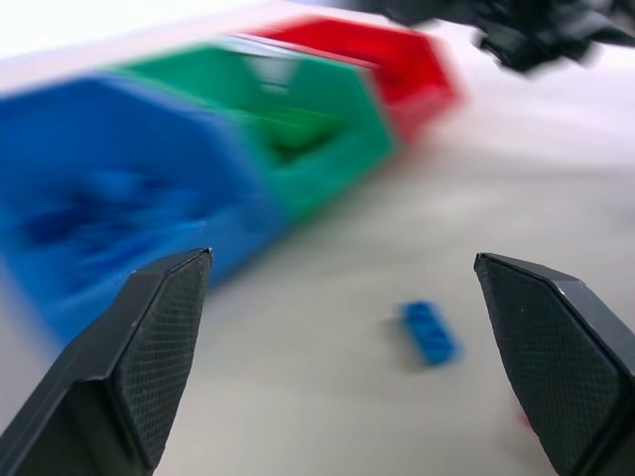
distance camera the blue block at pixel (430, 331)
[1] 342 mm [2] 104 mm [3] 57 mm [4] 189 mm
-> [4]
Depth reading at the surface at (375, 107)?
[1] 291 mm [2] 464 mm [3] 742 mm [4] 182 mm
-> [1]
What distance separates the surface at (228, 134) from the blue block at pixel (430, 331)?
[1] 595 mm [2] 141 mm [3] 1224 mm [4] 290 mm
-> [2]
Camera-wise, the surface at (265, 181) or the surface at (575, 291), which is closer?
[1] the surface at (265, 181) [2] the surface at (575, 291)
-> [2]
What's the camera depth reading for the surface at (228, 134)?
[1] 433 mm [2] 201 mm [3] 934 mm [4] 93 mm
-> [2]
Depth reading at the surface at (449, 366)?
[1] 82 mm [2] 176 mm
-> [2]
